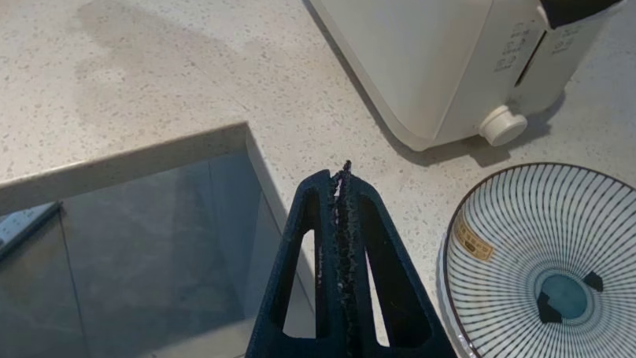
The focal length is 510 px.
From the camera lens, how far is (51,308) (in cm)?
107.8

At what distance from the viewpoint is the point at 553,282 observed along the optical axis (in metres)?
0.38

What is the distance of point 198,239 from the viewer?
122.0cm

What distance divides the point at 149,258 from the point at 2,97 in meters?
0.85

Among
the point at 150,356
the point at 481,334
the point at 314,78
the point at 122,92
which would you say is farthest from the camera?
the point at 150,356

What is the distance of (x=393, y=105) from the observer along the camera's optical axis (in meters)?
0.37

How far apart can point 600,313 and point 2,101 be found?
477 millimetres

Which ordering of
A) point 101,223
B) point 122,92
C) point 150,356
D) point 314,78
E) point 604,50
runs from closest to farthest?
point 122,92 < point 314,78 < point 604,50 < point 150,356 < point 101,223

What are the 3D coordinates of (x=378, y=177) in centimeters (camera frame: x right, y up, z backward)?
(4.4, 0.1, -38.9)

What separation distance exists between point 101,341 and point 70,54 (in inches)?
33.28

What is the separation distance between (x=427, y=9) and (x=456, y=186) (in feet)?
0.48

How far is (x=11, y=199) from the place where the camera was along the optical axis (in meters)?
0.36

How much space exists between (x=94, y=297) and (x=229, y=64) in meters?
0.89

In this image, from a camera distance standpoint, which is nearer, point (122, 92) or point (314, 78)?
point (122, 92)

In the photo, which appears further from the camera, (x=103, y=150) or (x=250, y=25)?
(x=250, y=25)

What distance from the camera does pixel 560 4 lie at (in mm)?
286

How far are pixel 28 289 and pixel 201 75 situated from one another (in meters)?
0.94

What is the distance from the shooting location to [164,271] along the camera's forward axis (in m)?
1.16

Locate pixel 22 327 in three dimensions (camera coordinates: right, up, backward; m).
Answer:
(-0.657, -0.329, -1.047)

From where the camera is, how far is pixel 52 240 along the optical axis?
3.807 feet

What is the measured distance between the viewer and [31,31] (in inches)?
16.47

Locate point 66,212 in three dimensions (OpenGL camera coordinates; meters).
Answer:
(-0.627, -0.083, -1.202)

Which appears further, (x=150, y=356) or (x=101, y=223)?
(x=101, y=223)
